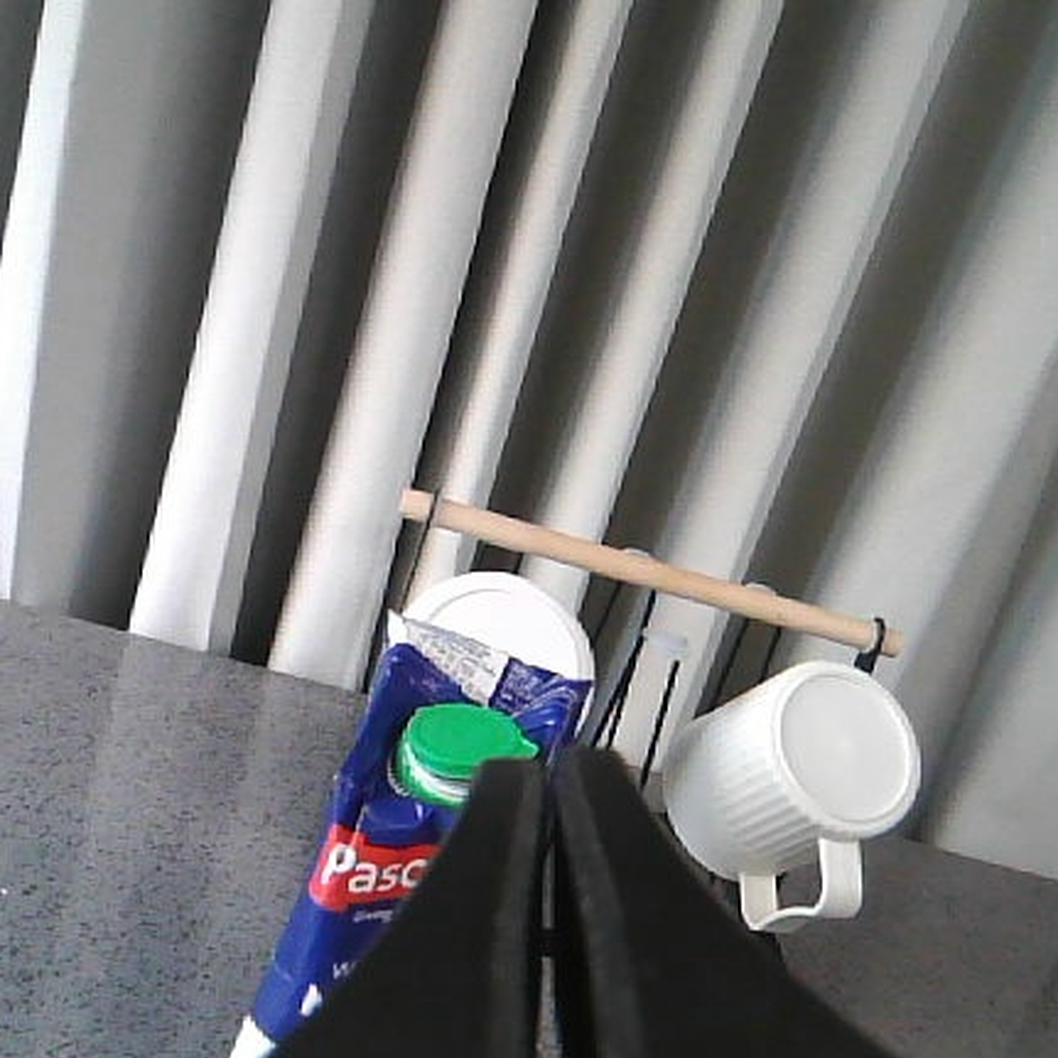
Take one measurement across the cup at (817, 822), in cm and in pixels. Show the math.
Physical size ≈ 9.4 cm
Endpoints: (746, 694), (860, 898)
Size in the image = √((860 − 746)² + (898 − 694)²) = 234 px
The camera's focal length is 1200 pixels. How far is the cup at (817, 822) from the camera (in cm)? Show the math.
Depth = focal length × physical size / size in the image = 1200 × 9.4 / 234 = 48.2 cm
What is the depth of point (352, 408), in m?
0.68
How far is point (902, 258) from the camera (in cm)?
69.9
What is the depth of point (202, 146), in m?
0.66
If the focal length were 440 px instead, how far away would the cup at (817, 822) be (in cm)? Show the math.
Depth = focal length × physical size / size in the image = 440 × 9.4 / 234 = 17.7 cm
